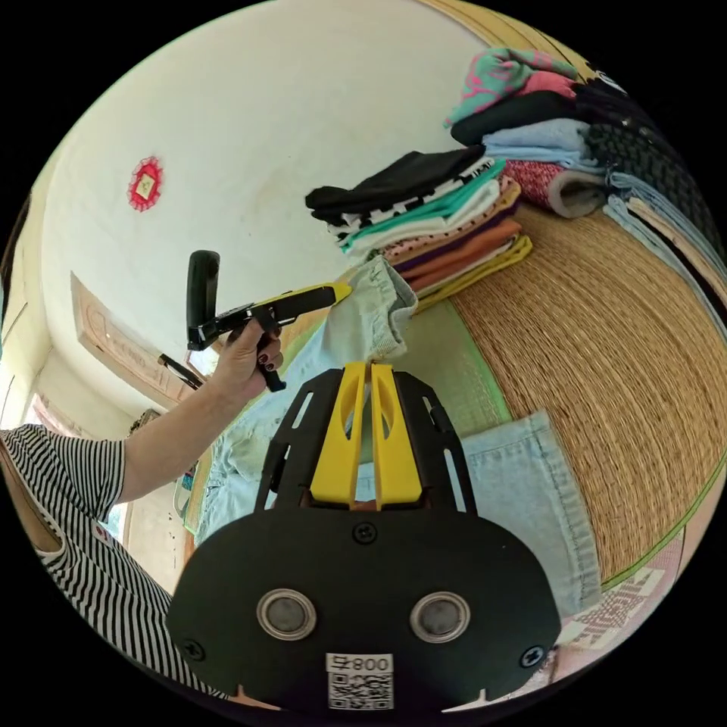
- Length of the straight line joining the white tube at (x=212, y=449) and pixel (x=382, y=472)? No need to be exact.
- I don't see the white tube anywhere in the frame.
- What depth would a depth sensor at the camera report for pixel (x=429, y=219)? No need to be exact.
- 11 inches
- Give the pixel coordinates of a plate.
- The camera can't see the plate from here.
